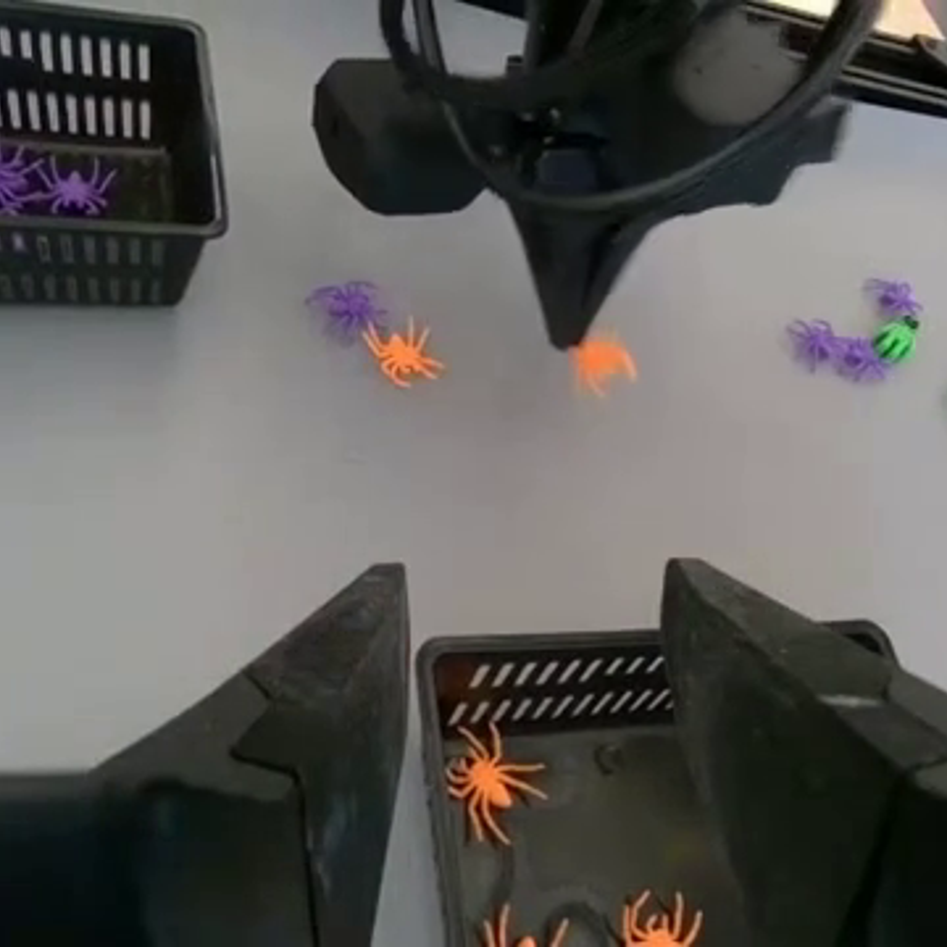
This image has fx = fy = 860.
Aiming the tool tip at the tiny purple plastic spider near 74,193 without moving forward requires 156 millimeters to the left and 41 millimeters up.
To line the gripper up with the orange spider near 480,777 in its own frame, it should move 5 millimeters to the left and 116 millimeters down.
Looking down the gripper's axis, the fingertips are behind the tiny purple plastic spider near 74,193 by 242 millimeters.
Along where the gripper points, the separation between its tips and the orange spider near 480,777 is 108 millimeters.
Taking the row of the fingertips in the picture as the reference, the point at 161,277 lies above it.
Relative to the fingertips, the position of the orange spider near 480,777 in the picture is lower.
